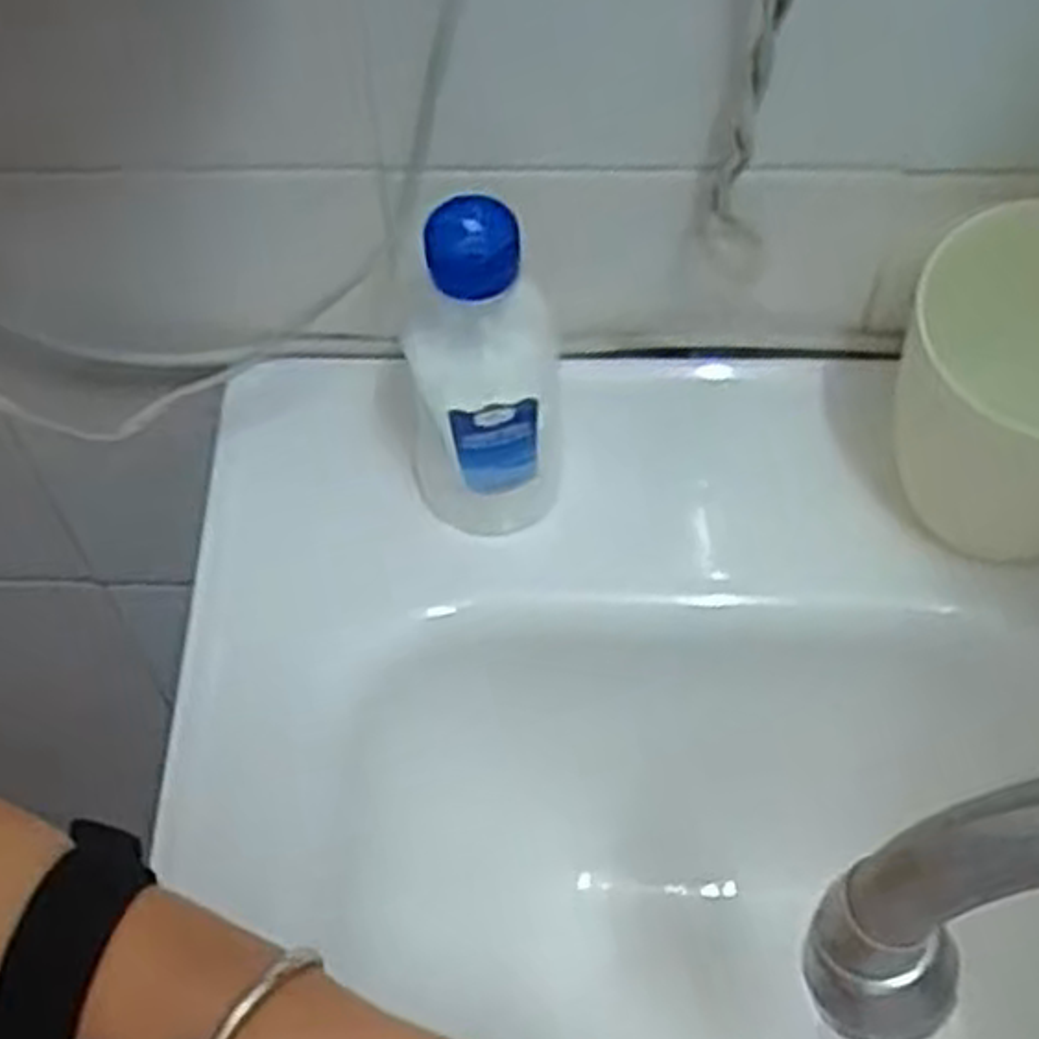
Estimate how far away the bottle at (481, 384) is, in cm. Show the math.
Edge pixels: (465, 192), (498, 535)
True span ≈ 12.7 cm
Apparent span = √((498 − 465)² + (535 − 192)²) = 345 px
Focal length ≈ 1300 px
Distance = focal length × true span / apparent span = 1300 × 12.7 / 345 = 47.9 cm
